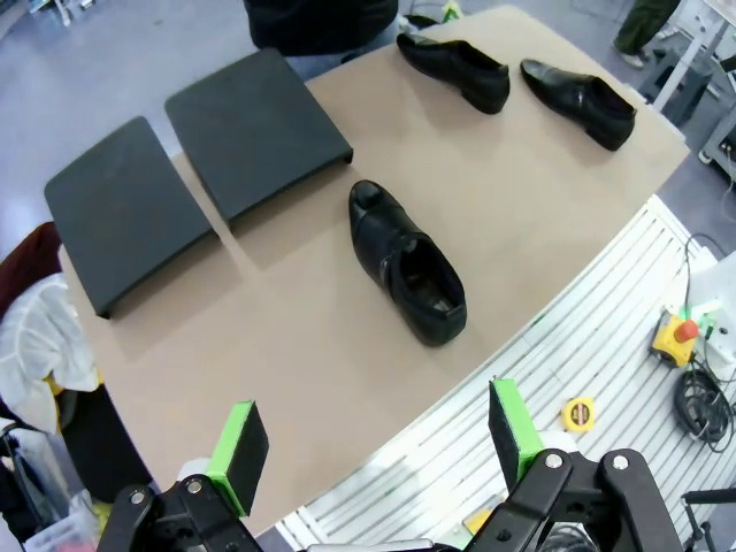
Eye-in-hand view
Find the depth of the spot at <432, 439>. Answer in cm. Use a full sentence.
In camera coordinates, the spot at <432, 439> has a depth of 64.3 cm.
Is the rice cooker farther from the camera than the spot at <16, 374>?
I can't tell, because I don't see any rice cooker.
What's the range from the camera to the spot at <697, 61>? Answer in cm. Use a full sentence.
From the look of it, the spot at <697, 61> is 165.0 cm from the camera.
